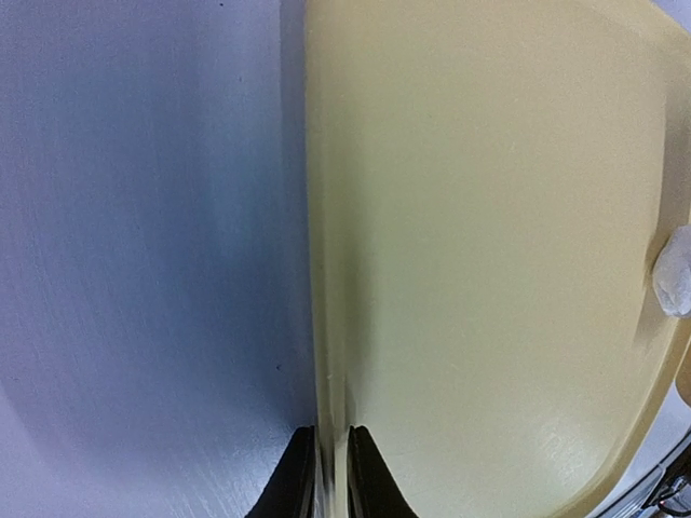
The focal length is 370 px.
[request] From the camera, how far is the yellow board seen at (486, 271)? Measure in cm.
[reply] 9.3 centimetres
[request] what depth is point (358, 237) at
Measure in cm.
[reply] 8.1 centimetres
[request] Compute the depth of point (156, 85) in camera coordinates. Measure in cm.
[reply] 6.3 centimetres
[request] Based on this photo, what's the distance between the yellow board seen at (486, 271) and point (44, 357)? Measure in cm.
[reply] 11.8 centimetres
